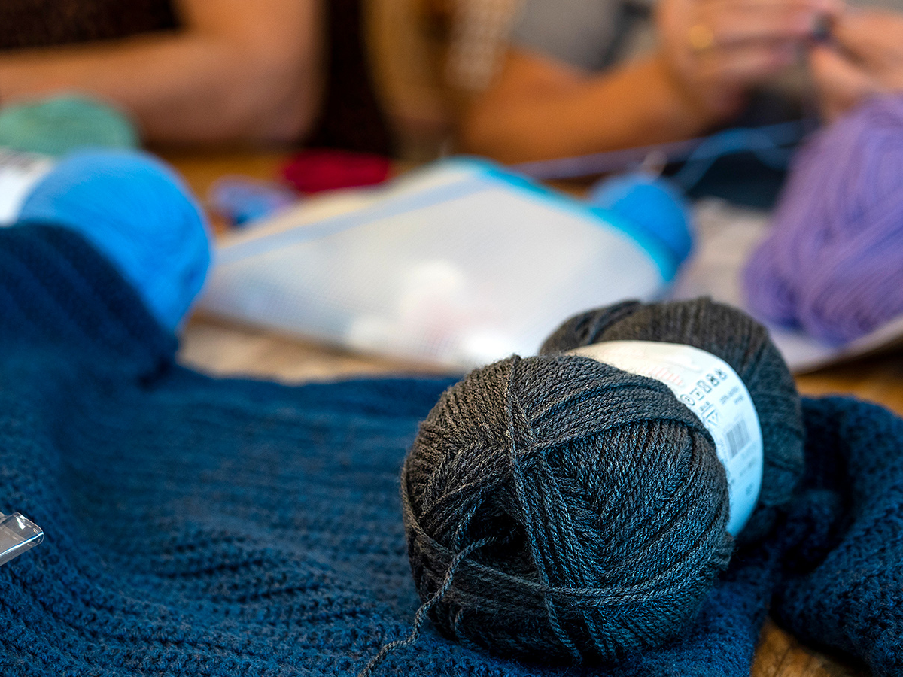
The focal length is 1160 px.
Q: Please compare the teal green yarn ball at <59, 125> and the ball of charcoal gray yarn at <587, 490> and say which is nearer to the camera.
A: The ball of charcoal gray yarn
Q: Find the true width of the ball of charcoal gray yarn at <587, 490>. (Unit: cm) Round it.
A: 9 cm
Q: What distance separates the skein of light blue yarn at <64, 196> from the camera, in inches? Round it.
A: 20 in
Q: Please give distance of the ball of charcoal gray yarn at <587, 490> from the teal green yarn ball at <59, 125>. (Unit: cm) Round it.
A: 43 cm
